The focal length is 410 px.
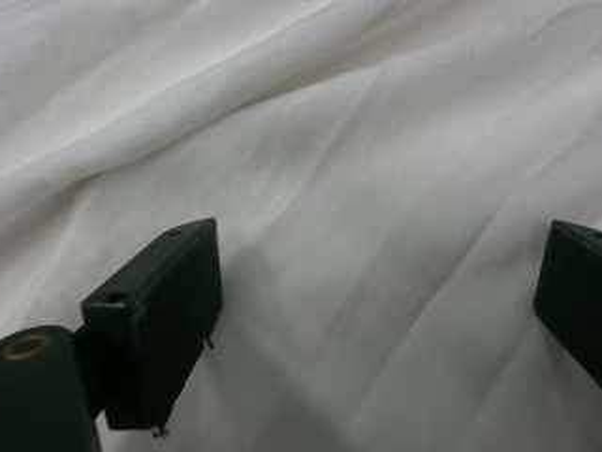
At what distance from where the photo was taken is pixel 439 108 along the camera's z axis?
149 millimetres

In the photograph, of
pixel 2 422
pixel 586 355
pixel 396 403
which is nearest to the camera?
pixel 2 422

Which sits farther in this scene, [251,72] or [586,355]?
[251,72]

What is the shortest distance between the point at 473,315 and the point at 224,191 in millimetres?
96

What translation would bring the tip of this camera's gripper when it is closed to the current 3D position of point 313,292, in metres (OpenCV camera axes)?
(-0.015, 0.013, 0.024)

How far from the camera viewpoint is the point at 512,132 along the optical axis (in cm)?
14.3

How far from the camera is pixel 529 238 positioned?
133mm

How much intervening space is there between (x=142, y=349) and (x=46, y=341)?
1.4 cm

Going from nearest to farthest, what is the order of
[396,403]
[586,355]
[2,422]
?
[2,422] → [586,355] → [396,403]

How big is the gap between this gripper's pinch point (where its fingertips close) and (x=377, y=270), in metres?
0.03

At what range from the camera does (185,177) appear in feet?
0.50

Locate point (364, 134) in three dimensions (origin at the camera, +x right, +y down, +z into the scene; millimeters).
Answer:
(23, -33, 148)

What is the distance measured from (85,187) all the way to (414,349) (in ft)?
0.42

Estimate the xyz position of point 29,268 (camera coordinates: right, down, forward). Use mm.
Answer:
(-97, 15, 154)

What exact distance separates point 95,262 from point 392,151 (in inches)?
4.38

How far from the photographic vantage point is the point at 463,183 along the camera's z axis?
13.8 cm

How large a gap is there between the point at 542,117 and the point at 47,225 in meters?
0.18

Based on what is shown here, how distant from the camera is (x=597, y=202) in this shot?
0.13 meters

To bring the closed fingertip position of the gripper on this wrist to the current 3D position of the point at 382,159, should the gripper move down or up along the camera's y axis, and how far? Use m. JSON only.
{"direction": "up", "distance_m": 0.033}

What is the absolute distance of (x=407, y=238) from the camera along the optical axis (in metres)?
0.14

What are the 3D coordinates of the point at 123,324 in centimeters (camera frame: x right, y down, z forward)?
(-2.8, 1.6, 6.7)

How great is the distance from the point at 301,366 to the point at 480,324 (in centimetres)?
6.0

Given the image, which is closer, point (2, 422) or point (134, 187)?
point (2, 422)

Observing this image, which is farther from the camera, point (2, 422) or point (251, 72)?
point (251, 72)

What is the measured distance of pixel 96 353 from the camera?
2.69 inches

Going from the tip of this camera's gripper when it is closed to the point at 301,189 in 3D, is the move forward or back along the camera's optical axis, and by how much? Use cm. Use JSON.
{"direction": "forward", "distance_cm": 3.6}

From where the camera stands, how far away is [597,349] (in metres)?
0.08
